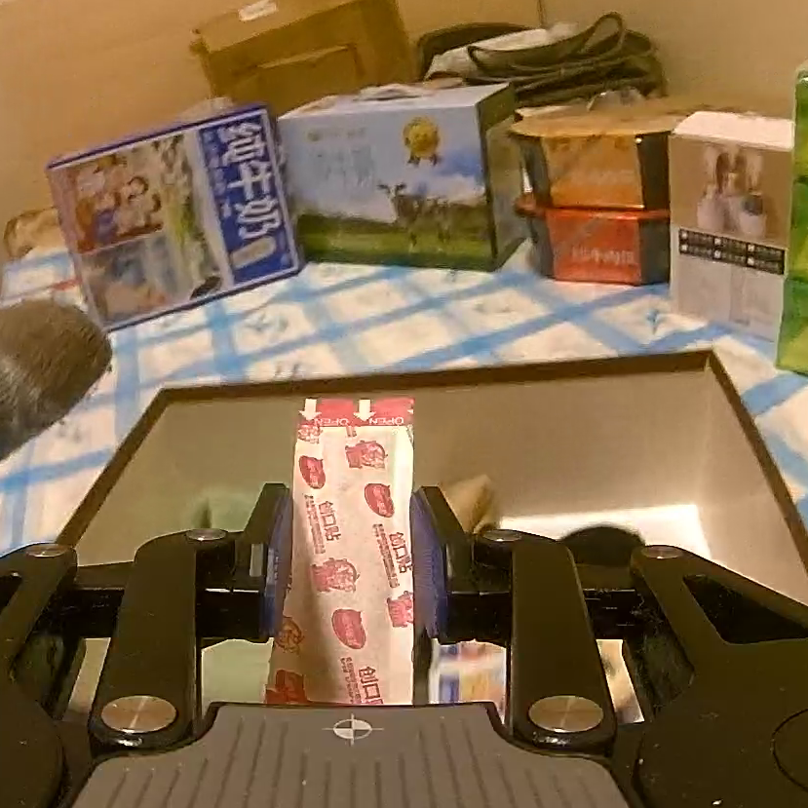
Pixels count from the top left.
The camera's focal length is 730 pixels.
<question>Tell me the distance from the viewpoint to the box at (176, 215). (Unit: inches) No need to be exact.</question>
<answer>It's roughly 34 inches from the lens.</answer>
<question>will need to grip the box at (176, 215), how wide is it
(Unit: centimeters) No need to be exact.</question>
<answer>Maybe 28 centimeters.</answer>
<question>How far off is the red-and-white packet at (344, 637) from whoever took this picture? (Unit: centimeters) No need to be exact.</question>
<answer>Maybe 14 centimeters.</answer>
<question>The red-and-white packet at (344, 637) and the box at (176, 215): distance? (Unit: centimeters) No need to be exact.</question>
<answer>Around 78 centimeters, point to point.</answer>
